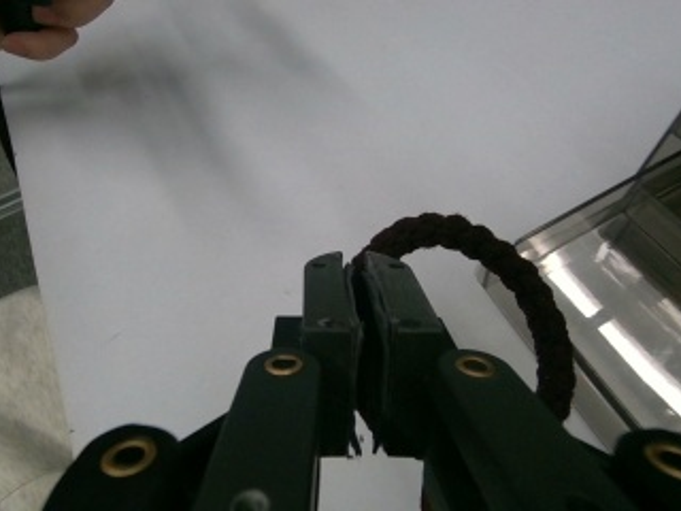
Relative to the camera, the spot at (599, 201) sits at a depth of 22.0 cm.
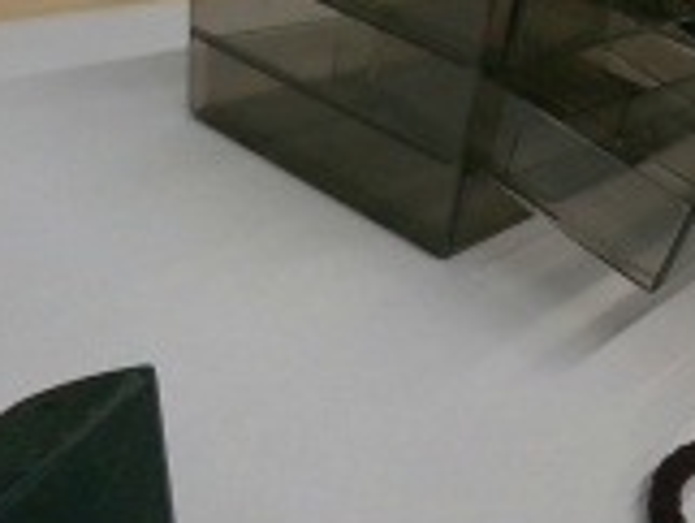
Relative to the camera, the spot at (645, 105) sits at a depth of 39.0 cm.
